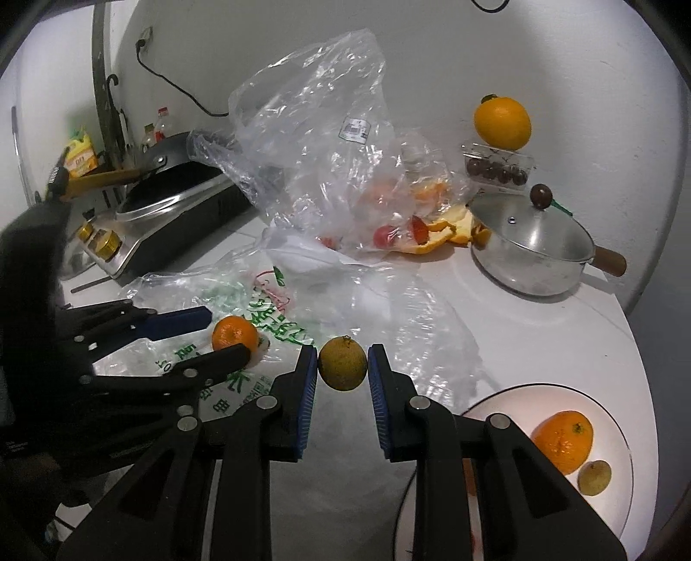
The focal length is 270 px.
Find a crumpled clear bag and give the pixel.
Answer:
(312,142)

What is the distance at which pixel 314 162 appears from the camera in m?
0.28

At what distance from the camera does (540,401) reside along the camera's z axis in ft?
0.42

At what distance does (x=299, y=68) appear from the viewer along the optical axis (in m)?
0.21

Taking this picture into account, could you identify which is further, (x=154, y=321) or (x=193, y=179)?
(x=193, y=179)

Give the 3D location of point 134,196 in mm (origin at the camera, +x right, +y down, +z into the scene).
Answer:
(-386, -162, 370)

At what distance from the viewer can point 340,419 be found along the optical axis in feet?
0.54

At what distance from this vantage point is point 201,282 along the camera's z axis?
268mm

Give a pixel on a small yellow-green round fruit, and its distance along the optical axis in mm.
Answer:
(343,365), 114 mm

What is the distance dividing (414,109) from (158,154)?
512 mm

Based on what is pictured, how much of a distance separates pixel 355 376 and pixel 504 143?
400 millimetres

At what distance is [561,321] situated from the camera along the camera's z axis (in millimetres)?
207

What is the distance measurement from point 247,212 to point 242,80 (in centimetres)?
38.1

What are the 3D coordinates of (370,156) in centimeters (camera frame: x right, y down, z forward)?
(3.3, -14.0, 27.2)

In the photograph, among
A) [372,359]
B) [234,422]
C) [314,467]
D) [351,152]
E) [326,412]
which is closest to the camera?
[234,422]

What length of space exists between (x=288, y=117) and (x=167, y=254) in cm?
25.0

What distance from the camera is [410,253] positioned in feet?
1.03

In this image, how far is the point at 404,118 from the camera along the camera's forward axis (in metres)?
0.45

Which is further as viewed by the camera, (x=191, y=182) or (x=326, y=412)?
(x=191, y=182)

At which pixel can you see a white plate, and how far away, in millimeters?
(510,398), 134 millimeters

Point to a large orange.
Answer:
(502,121)
